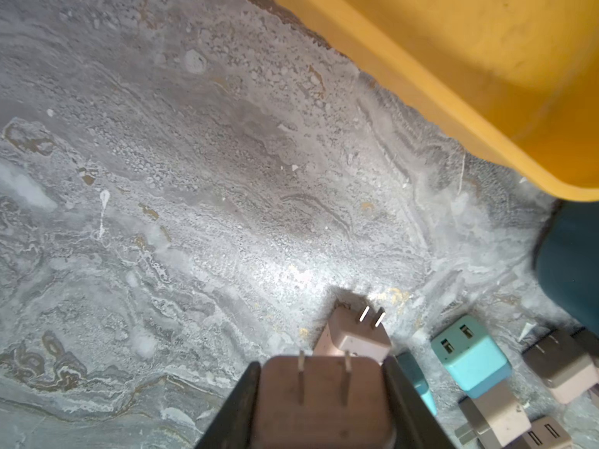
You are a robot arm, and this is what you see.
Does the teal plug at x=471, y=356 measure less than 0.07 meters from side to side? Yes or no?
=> Yes.
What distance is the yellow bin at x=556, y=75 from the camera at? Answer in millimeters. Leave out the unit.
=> 154
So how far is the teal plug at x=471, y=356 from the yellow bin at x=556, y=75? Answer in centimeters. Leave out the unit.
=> 17.9
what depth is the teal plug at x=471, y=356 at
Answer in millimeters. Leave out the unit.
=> 188
